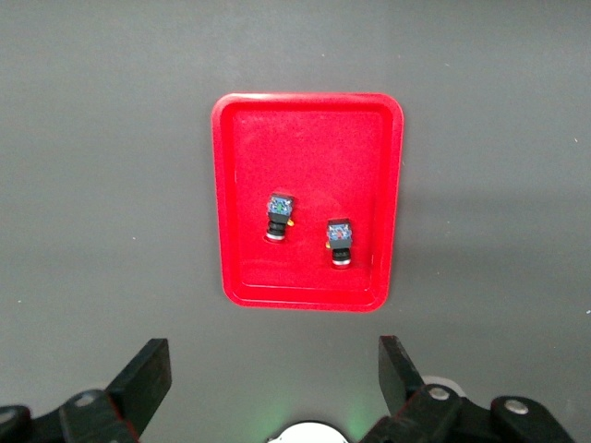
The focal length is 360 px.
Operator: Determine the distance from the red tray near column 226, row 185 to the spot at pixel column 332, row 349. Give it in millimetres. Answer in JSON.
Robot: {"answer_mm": 344}
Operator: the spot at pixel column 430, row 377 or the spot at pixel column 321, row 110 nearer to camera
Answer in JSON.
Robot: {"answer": "spot at pixel column 321, row 110"}
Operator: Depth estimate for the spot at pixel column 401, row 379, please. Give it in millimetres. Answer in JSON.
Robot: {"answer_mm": 117}
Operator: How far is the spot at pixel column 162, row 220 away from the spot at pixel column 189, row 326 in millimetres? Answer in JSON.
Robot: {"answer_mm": 203}
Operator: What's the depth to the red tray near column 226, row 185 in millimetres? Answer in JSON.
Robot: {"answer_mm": 535}
